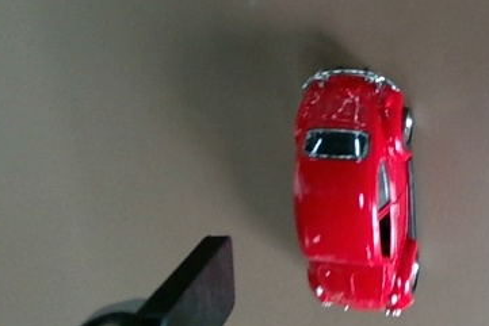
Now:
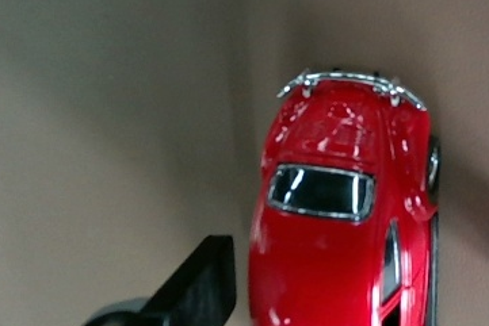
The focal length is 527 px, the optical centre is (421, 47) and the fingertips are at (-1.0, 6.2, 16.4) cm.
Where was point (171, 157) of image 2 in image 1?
[227, 136]
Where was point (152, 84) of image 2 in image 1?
[212, 86]
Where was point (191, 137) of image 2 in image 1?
[241, 121]
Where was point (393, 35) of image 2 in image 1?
[377, 43]
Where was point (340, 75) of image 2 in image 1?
[340, 71]
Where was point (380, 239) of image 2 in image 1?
[374, 171]
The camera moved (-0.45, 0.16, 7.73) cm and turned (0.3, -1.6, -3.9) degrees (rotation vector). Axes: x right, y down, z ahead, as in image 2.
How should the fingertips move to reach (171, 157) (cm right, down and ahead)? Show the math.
Match in image 1: (227, 136)
Lens distortion: small
With the camera's turn undone = (227, 136) rotated by (-0.3, 1.6, 3.9) degrees = (238, 125)
Parallax in x = 238 - 171 = 67 px
Pixels from centre = 238 - 421 = -183 px
Depth = (focal length × move right - pixels from centre × move ahead) / parallax = (527 × (-0.45) - (-183) × 7.73) / 67 = (-237.15 - (-1414.59)) / 67 = 1177.44 / 67 = 17.6 cm
Right of the camera = (x - centre x) × depth / focal length = (171 - 421) × 17.6 / 527 = -8.3 cm
Down from the camera = (y - centre y) × depth / focal length = (157 - 47) × 17.6 / 527 = 3.7 cm
Offset = (right, down, depth) - fingertips = (-8.3, 3.7, 17.6) - (-1.0, 6.2, 16.4) = (-7.3, -2.5, 1.2) cm
Between the fingers? no
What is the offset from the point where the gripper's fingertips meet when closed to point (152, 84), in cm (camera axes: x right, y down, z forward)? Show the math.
Match in image 1: (212, 86)
Lens distortion: small
With the camera's turn undone = (212, 86) rotated by (-0.3, 1.6, 3.9) degrees = (227, 75)
Parallax in x = 227 - 152 = 75 px
Pixels from centre = 227 - 421 = -194 px
Depth = (focal length × move right - pixels from centre × move ahead) / parallax = (527 × (-0.45) - (-194) × 7.73) / 75 = (-237.15 - (-1499.62)) / 75 = 1262.47 / 75 = 16.8 cm
Right of the camera = (x - centre x) × depth / focal length = (152 - 421) × 16.8 / 527 = -8.6 cm
Down from the camera = (y - centre y) × depth / focal length = (84 - 47) × 16.8 / 527 = 1.2 cm
Offset = (right, down, depth) - fingertips = (-8.6, 1.2, 16.8) - (-1.0, 6.2, 16.4) = (-7.6, -5.0, 0.4) cm
Between the fingers? no
